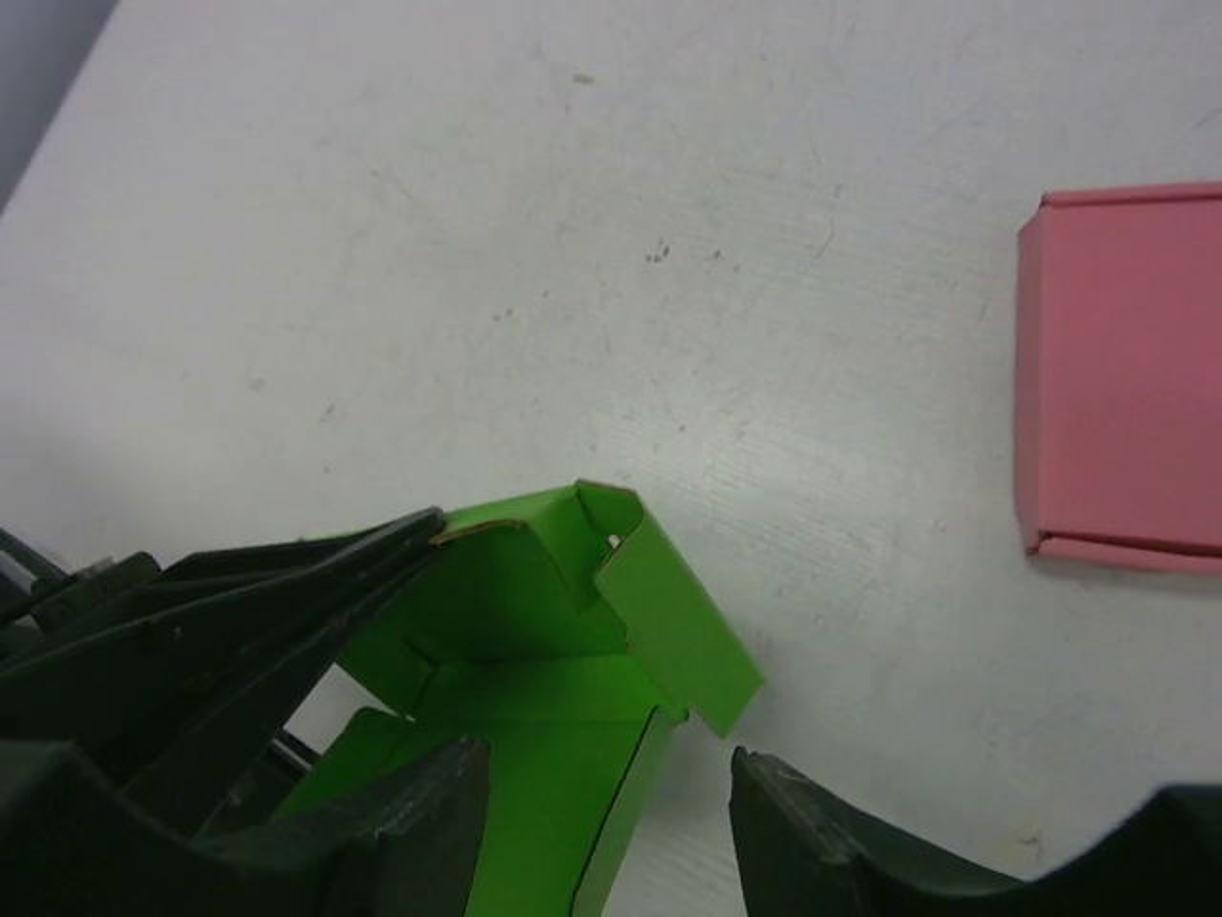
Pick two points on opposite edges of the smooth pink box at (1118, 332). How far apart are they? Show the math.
Physical size ≈ 12.4 cm
Edge pixels: (1118, 190), (1118, 564)
Apparent size = 564 - 190 = 374 px
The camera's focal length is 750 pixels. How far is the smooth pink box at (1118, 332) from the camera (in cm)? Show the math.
Distance from the camera = focal length × physical size / apparent size = 750 × 12.4 / 374 = 24.9 cm
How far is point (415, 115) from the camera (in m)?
0.390
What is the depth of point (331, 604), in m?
0.182
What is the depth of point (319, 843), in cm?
6.9
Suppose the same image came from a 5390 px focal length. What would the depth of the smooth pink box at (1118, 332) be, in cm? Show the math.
Distance from the camera = focal length × physical size / apparent size = 5390 × 12.4 / 374 = 178.7 cm
